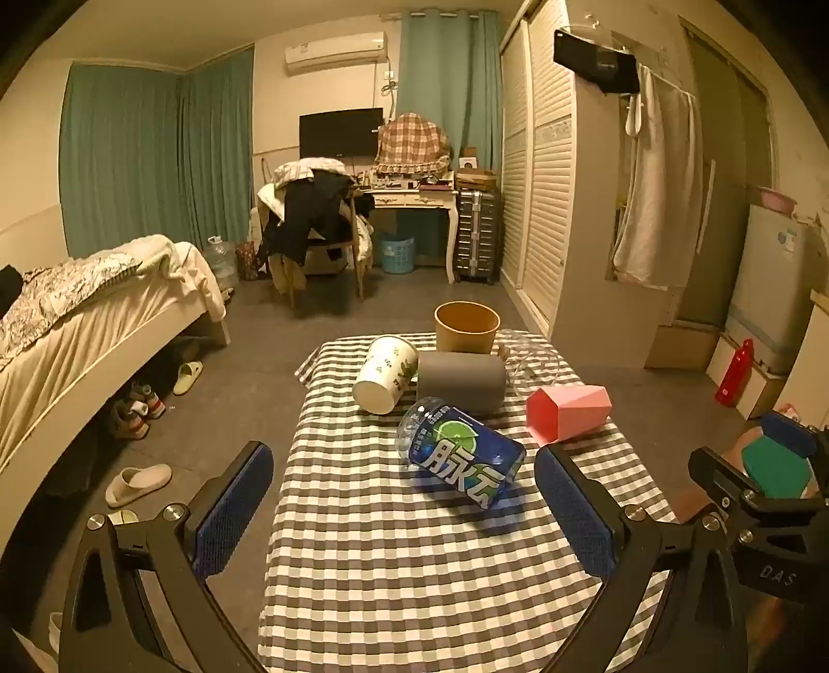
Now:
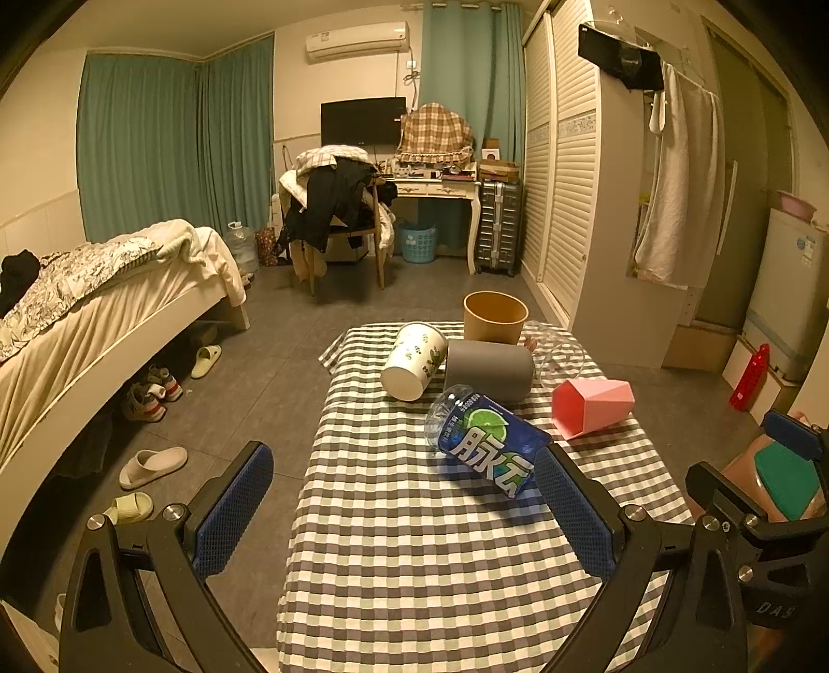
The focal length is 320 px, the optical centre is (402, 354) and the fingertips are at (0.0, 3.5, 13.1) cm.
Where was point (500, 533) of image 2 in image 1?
[475, 544]
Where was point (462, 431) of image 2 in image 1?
[432, 444]
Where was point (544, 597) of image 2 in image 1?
[523, 606]
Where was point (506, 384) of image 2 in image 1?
[478, 394]
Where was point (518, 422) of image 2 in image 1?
[489, 432]
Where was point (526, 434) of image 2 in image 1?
[496, 445]
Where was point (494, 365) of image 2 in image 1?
[465, 376]
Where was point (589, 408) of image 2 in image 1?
[564, 415]
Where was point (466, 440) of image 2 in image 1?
[436, 452]
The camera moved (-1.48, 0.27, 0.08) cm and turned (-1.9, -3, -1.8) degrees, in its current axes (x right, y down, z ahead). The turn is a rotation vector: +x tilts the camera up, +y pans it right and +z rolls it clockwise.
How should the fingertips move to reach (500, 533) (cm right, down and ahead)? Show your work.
Match in image 1: (475, 544)
Lens distortion: too large to triangulate
Depth ≈ 23.6 cm
Right of the camera ≈ 8.5 cm
Down from the camera ≈ 15.5 cm
From the fingertips = (right, down, depth) - fingertips = (8.5, 15.5, 23.6) - (0.0, 3.5, 13.1) = (8.5, 12.0, 10.5) cm
Between the fingers? no
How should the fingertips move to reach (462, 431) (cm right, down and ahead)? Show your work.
Match in image 1: (432, 444)
Lens distortion: too large to triangulate
Depth ≈ 26.8 cm
Right of the camera ≈ 5.2 cm
Down from the camera ≈ 6.7 cm
From the fingertips = (right, down, depth) - fingertips = (5.2, 6.7, 26.8) - (0.0, 3.5, 13.1) = (5.2, 3.2, 13.7) cm
Between the fingers? no
